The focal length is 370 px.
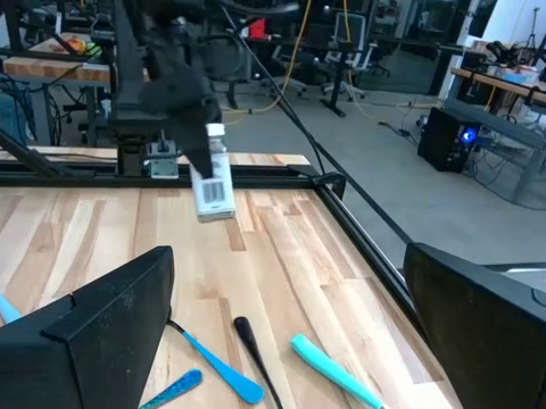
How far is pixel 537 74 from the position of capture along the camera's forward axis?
310.1cm

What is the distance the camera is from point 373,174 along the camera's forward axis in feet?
10.529

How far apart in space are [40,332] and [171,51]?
1.184ft

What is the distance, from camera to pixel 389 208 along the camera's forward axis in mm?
2689

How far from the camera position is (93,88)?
1678 millimetres

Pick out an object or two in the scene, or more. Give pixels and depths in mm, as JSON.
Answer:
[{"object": "jar", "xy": [216, 194], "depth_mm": 403}]

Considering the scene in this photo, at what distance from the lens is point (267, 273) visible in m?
0.529

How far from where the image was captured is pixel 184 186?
28.18 inches

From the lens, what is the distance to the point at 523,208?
3.010 metres

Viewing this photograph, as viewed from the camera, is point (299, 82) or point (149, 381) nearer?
point (149, 381)

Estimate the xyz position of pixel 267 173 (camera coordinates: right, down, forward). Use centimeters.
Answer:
(-1.1, -6.7, 80.1)

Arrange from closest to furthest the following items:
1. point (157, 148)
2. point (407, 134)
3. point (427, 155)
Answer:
point (157, 148) → point (427, 155) → point (407, 134)

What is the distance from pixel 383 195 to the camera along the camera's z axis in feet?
9.416

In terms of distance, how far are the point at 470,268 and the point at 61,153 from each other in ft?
2.733

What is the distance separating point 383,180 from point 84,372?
3.232 meters

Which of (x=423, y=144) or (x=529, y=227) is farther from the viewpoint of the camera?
(x=423, y=144)

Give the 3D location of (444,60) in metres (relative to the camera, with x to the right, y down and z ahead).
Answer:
(2.366, -1.988, 5.145)

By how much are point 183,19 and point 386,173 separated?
3.106 meters
